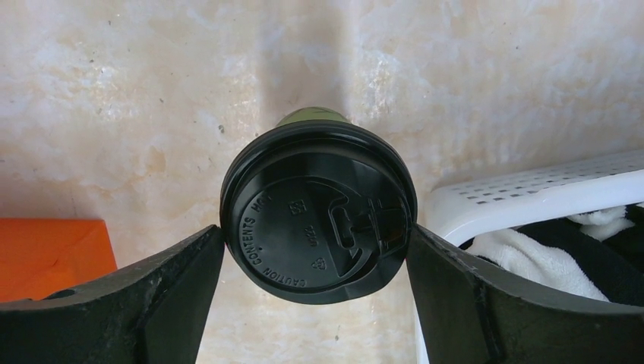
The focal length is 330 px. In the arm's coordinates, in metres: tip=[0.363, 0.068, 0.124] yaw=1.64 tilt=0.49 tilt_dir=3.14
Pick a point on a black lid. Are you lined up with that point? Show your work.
Black lid: at (318, 195)
Spot straight below the gripper: (313, 229)
Error right in the image ≈ 0.002 m
Error up in the image ≈ 0.023 m
Image right, in the arm's axes = (cos(yaw), sin(yaw)) = (cos(1.64), sin(1.64)) = (-0.069, 0.998)
Image up, in the arm's axes = (-sin(yaw), cos(yaw)) = (-0.998, -0.069)
Move = error right * image right + error up * image up = 0.002 * (-0.069, 0.998) + 0.023 * (-0.998, -0.069) = (-0.023, 0.000) m
Target = tip + move = (0.363, 0.068) + (-0.023, 0.000) = (0.340, 0.068) m
Distance to move = sqrt((-0.023)^2 + 0.000^2) = 0.023 m
Lined up (within 0.02 m)? 0.023 >= 0.02, so no
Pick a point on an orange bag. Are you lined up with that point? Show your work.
Orange bag: at (57, 254)
Spot straight below the gripper: (313, 229)
Error right in the image ≈ -0.176 m
Error up in the image ≈ -0.056 m
Image right, in the arm's axes = (cos(yaw), sin(yaw)) = (cos(1.64), sin(1.64)) = (-0.069, 0.998)
Image up, in the arm's axes = (-sin(yaw), cos(yaw)) = (-0.998, -0.069)
Move = error right * image right + error up * image up = -0.176 * (-0.069, 0.998) + (-0.056) * (-0.998, -0.069) = (0.068, -0.172) m
Target = tip + move = (0.363, 0.068) + (0.068, -0.172) = (0.431, -0.104) m
Distance to move = sqrt(0.068^2 + (-0.172)^2) = 0.185 m
Lined up (within 0.02 m)? 0.185 >= 0.02, so no
